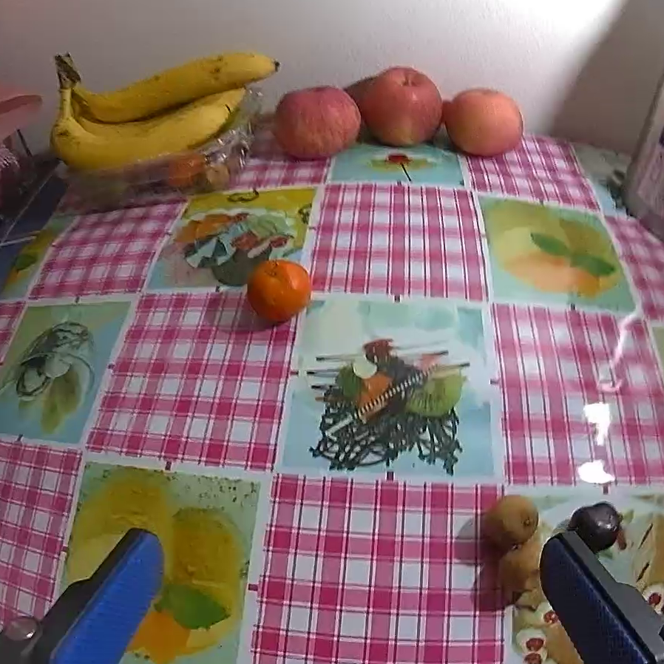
How much jaw opening does the tangerine at column 280, row 286 require?
(A) 2.1 cm
(B) 0.6 cm
(C) 3.8 cm
(D) 1.2 cm
(C) 3.8 cm

Who is nearer to the camera, the tangerine at column 280, row 286 or the brown fruit at column 510, row 520?
(A) the brown fruit
(B) the tangerine
(A) the brown fruit

